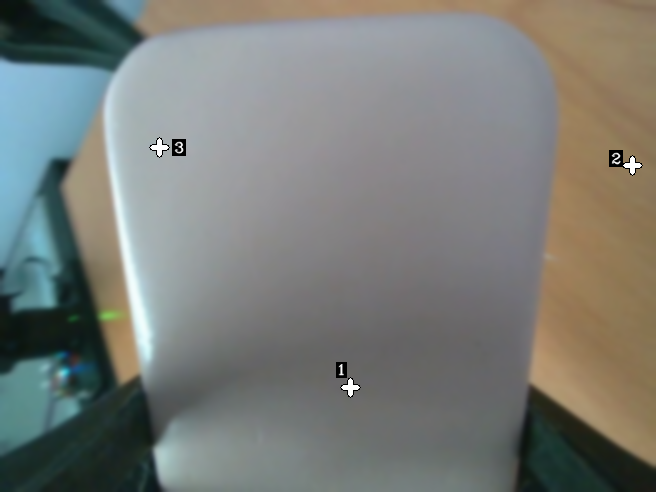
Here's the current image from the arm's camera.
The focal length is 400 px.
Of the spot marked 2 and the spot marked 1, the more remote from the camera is the spot marked 2.
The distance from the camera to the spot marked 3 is six centimetres.
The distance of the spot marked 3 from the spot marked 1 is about five centimetres.
